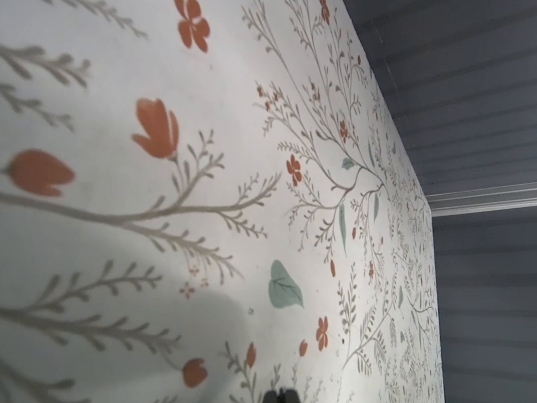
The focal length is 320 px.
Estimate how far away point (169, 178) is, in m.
0.09
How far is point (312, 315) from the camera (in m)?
0.16
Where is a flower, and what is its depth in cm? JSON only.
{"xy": [161, 140], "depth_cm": 9.0}
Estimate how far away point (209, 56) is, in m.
0.11
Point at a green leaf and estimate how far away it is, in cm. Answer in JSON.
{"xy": [286, 296], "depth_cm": 14.2}
